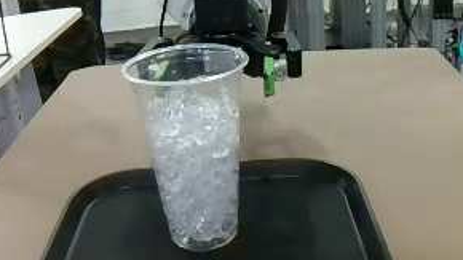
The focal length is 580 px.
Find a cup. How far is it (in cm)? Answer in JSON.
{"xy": [192, 144], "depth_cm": 40.8}
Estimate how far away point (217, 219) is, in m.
0.45
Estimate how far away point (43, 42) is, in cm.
110.2
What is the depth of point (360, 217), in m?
0.47
